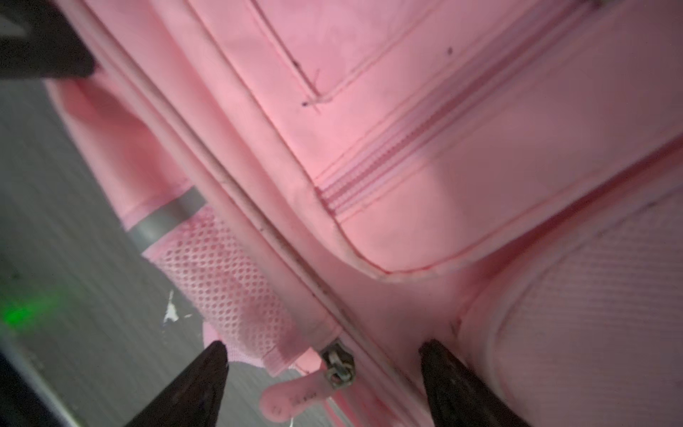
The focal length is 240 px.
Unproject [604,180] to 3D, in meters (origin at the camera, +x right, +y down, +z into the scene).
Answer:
(0.070, -0.008, 0.061)

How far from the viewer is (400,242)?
75 mm

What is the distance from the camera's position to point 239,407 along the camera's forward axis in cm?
15.4

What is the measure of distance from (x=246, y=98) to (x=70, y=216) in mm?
162

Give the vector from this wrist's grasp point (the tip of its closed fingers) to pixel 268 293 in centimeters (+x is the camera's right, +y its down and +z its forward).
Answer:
(-3.2, -2.0, 0.5)

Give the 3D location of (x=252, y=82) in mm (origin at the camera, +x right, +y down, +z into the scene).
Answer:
(-23, -36, 69)

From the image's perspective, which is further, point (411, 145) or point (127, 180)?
point (127, 180)

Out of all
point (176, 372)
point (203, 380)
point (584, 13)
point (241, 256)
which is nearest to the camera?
point (584, 13)

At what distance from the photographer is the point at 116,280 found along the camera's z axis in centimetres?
15.1

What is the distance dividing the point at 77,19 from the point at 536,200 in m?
0.14

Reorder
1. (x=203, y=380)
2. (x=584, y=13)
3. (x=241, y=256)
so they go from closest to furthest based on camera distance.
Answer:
(x=584, y=13)
(x=203, y=380)
(x=241, y=256)

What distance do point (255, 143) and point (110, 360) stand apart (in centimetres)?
18.4

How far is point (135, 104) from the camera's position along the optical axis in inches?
3.04

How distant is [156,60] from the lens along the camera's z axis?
7.2cm

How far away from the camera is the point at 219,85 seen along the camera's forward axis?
2.81 inches

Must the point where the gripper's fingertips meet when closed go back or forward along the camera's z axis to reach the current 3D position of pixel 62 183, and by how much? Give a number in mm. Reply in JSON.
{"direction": "forward", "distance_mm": 53}

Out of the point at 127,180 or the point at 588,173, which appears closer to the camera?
the point at 588,173

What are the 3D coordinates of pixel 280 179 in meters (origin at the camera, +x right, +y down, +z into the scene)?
(-0.017, -0.010, 0.076)

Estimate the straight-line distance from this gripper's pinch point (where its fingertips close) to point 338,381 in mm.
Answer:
9

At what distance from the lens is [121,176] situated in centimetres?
8.8

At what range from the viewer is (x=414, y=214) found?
0.07m

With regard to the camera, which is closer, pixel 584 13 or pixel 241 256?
pixel 584 13

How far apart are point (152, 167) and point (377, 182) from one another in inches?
3.39

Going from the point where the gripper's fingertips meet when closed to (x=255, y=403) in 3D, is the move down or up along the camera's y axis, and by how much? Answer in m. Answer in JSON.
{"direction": "down", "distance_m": 0.062}

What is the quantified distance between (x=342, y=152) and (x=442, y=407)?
0.282 ft

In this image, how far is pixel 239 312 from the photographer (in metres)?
0.10

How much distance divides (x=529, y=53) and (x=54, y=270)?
0.838ft
